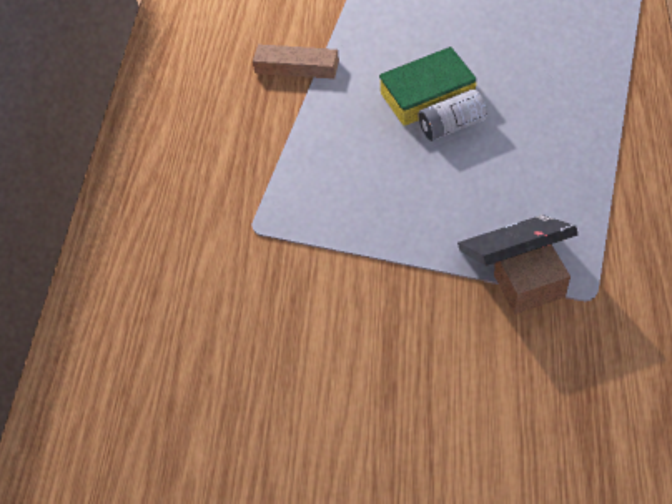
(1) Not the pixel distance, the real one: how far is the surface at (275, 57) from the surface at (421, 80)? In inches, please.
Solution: 7
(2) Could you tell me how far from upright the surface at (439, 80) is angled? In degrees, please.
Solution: 90
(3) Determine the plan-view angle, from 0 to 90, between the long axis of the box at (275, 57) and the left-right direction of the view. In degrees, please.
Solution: 10
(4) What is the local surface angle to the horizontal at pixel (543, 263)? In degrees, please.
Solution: 0
